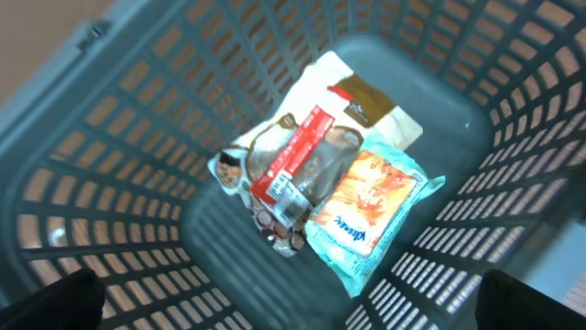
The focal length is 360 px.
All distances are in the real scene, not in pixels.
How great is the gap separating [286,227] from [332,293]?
3.55 inches

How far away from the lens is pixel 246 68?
0.366 m

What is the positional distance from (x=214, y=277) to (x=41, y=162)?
231 mm

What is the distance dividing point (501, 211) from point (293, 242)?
21.8cm

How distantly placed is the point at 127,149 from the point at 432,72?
34.7 cm

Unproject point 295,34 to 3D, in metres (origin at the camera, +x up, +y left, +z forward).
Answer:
(0.143, -0.002, 0.391)

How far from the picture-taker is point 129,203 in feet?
1.151

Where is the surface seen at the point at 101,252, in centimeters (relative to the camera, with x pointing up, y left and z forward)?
(-7.5, 16.5, 30.0)

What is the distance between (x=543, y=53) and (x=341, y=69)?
0.722ft

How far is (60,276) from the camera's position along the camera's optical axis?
248 millimetres

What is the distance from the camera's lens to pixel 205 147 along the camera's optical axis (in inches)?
15.77

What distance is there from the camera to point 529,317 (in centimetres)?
7.1

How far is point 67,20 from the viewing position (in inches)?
12.57

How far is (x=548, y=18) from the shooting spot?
0.897ft

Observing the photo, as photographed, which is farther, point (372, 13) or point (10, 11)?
point (372, 13)

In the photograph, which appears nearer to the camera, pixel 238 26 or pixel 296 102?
pixel 238 26

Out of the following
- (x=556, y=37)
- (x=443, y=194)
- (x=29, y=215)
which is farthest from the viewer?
(x=443, y=194)

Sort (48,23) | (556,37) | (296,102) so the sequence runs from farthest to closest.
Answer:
(296,102), (48,23), (556,37)

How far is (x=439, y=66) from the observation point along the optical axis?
40.9 centimetres

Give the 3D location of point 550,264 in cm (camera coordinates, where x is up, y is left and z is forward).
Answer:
(-4.5, -11.6, 16.2)

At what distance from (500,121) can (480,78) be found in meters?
0.051

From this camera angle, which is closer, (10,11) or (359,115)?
(10,11)

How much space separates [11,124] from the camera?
225 mm
